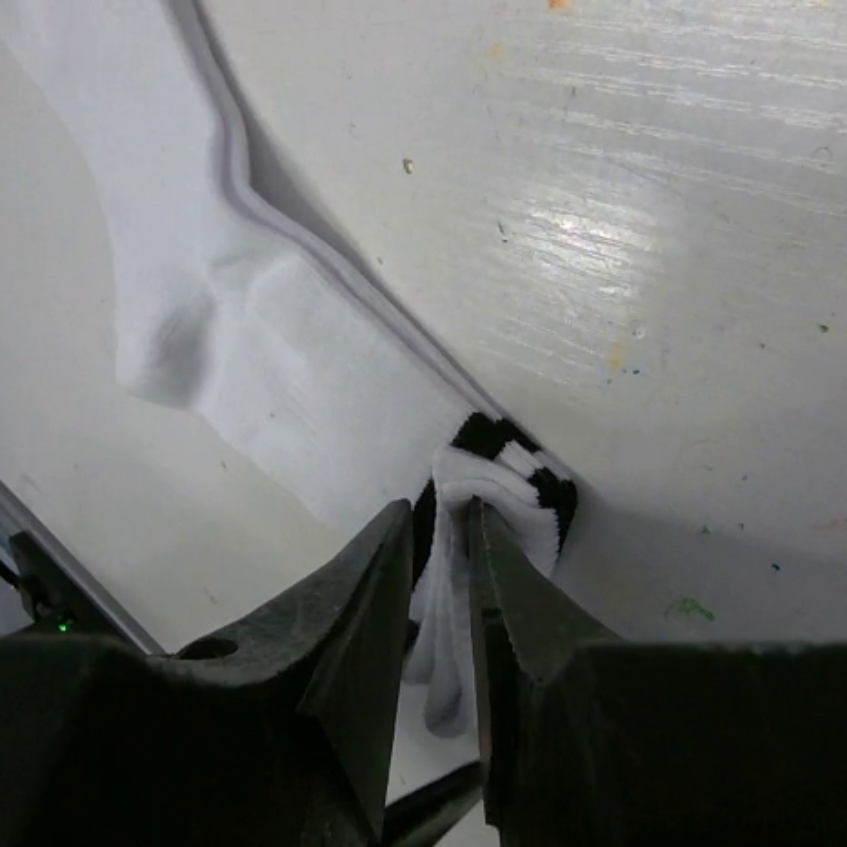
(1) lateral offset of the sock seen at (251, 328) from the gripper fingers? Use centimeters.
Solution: It comes to 5.3 cm to the left.
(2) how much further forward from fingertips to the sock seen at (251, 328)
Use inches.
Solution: That'd be 2.5 in.
